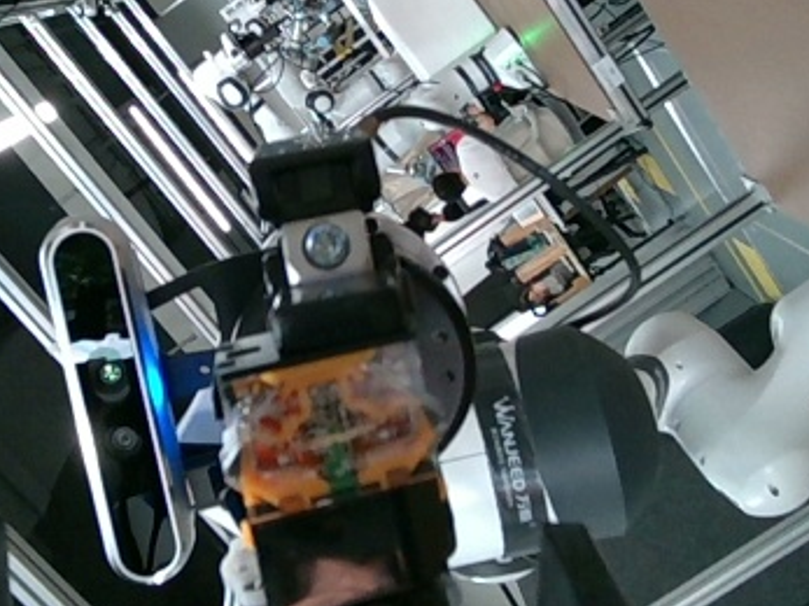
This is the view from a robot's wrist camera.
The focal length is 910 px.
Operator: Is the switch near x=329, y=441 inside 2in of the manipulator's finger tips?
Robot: yes
